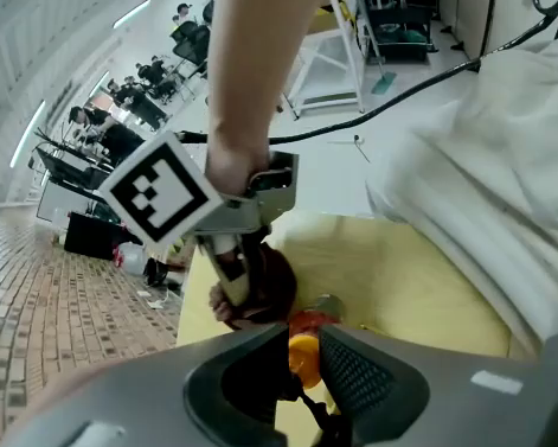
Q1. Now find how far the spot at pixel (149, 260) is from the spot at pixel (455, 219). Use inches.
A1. That's roughly 77.3 in.

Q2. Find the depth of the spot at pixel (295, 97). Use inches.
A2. It's 53.1 in away.

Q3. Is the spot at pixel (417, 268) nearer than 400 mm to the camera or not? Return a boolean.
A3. True

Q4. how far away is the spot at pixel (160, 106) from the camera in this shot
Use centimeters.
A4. About 348.7 cm from the camera.

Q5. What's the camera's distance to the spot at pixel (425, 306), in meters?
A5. It's roughly 0.166 m from the lens.

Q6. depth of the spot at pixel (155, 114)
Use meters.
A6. Approximately 3.520 m.

